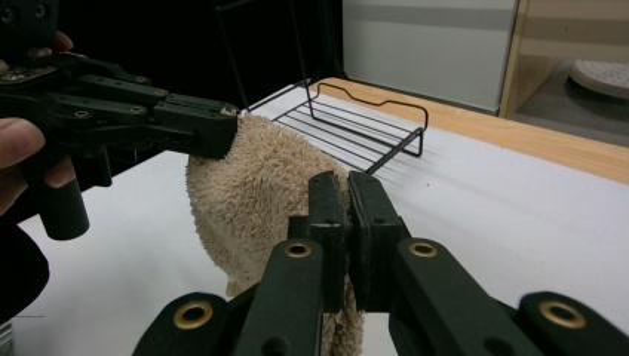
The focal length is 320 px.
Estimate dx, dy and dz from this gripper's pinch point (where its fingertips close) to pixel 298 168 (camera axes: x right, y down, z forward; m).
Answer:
(-0.015, -0.010, 0.016)

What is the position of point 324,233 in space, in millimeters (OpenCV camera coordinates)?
(2, 13, 77)

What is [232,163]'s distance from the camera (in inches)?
6.34

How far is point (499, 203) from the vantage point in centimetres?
31.7

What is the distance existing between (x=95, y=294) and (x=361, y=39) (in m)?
1.69

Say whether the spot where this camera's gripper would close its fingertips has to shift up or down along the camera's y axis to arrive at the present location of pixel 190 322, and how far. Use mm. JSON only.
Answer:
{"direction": "down", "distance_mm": 17}

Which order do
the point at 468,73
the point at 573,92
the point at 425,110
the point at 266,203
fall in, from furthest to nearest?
the point at 573,92 > the point at 468,73 > the point at 425,110 > the point at 266,203

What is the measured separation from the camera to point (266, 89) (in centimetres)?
159.5

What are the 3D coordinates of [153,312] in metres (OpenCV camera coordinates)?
(-0.146, 0.123, 0.292)

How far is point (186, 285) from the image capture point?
12.20 inches

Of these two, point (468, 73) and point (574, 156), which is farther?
point (468, 73)

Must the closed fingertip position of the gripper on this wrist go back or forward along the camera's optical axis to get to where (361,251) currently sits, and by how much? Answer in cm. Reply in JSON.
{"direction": "back", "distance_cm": 3.3}

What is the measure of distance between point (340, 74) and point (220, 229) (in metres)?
1.56

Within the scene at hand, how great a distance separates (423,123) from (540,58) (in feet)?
4.63

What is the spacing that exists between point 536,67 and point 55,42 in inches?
70.24

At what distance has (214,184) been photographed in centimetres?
16.1

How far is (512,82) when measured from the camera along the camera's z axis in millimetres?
1323

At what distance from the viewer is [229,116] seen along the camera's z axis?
0.16 metres

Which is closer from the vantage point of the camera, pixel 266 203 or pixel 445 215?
pixel 266 203

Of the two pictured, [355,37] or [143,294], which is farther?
[355,37]

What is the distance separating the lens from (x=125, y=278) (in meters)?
0.33

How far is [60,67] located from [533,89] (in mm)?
1896

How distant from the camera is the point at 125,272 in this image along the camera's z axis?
0.34 m

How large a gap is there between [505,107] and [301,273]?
1.59 m

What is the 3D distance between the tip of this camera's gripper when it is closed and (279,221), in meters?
0.03

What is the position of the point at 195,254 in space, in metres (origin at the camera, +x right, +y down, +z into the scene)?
(-0.125, 0.081, 0.339)

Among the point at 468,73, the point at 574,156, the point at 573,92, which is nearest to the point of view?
the point at 574,156
